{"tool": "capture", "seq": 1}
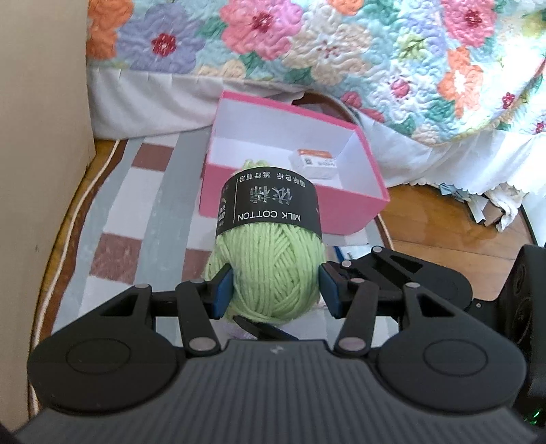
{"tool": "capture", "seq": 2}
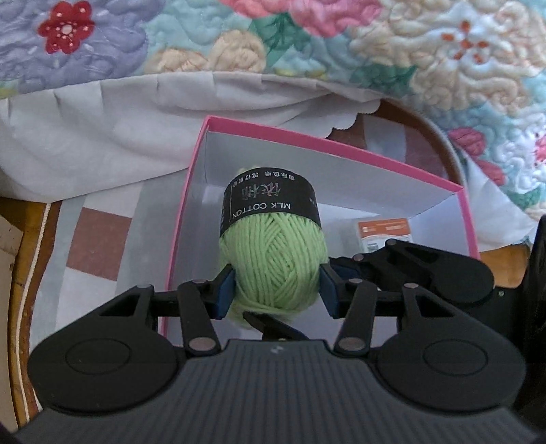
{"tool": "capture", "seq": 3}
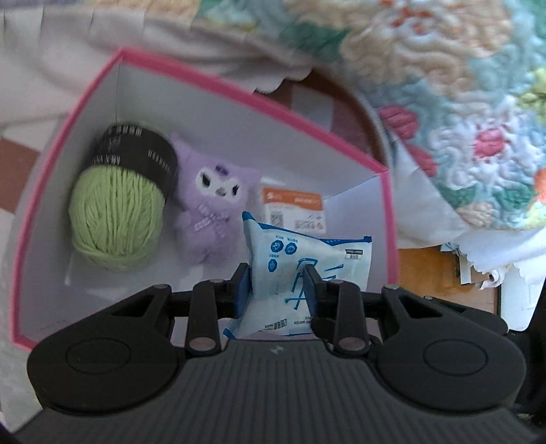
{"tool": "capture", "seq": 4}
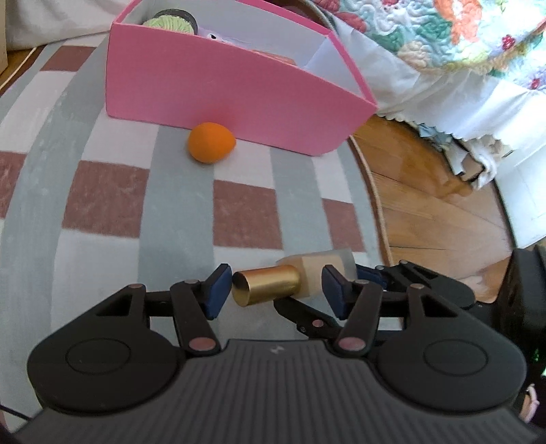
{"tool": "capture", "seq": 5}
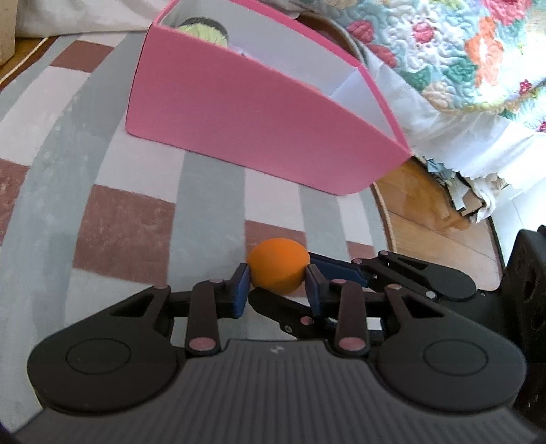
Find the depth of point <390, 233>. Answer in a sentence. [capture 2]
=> Point <390, 233> appears at a camera distance of 27.0 cm.
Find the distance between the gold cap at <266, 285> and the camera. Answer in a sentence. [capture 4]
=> The z-distance from the camera to the gold cap at <266, 285> is 15.1 cm.
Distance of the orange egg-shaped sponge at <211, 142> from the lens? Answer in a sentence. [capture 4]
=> Along the camera's viewing axis, the orange egg-shaped sponge at <211, 142> is 21.9 cm out.
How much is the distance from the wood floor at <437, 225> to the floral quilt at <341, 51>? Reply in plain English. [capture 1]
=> Straight-line distance, the wood floor at <437, 225> to the floral quilt at <341, 51>: 50.9 cm.
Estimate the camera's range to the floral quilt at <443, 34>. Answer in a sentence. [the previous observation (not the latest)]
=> The camera is separated from the floral quilt at <443, 34> by 28.4 cm.
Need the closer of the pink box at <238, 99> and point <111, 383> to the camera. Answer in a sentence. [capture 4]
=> Between the pink box at <238, 99> and point <111, 383>, the one closer to the camera is point <111, 383>.
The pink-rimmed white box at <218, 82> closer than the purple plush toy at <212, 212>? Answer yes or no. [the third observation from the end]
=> yes
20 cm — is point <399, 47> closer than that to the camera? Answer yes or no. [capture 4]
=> no
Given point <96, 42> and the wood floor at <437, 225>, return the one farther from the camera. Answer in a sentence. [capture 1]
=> As for point <96, 42> and the wood floor at <437, 225>, the farther away is the wood floor at <437, 225>.
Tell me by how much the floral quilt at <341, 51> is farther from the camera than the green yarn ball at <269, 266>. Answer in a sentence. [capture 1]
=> The depth gap between the green yarn ball at <269, 266> and the farther floral quilt at <341, 51> is 25.0 cm.
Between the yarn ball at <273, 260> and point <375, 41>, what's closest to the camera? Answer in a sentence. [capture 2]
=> Of the yarn ball at <273, 260> and point <375, 41>, the camera is closer to the yarn ball at <273, 260>.
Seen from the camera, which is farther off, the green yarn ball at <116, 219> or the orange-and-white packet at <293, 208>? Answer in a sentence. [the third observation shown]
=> Between the green yarn ball at <116, 219> and the orange-and-white packet at <293, 208>, the greater distance from the camera belongs to the orange-and-white packet.
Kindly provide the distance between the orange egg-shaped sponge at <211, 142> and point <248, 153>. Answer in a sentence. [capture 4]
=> In the real scene, the orange egg-shaped sponge at <211, 142> and point <248, 153> are separated by 6.4 cm, point to point.
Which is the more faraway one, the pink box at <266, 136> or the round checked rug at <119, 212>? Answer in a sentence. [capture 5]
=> From the camera's viewpoint, the farther of the pink box at <266, 136> and the round checked rug at <119, 212> is the pink box.
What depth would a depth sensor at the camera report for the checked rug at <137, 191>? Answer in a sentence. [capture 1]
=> The camera sees the checked rug at <137, 191> at a depth of 36.1 cm.
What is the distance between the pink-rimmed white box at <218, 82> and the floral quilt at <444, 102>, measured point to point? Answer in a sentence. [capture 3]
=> The pink-rimmed white box at <218, 82> and the floral quilt at <444, 102> are 19.1 cm apart.
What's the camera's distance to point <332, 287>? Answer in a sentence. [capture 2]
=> Looking through the camera, point <332, 287> is about 10.9 cm away.
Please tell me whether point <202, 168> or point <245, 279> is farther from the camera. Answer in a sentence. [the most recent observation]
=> Between point <202, 168> and point <245, 279>, the greater distance from the camera belongs to point <202, 168>.
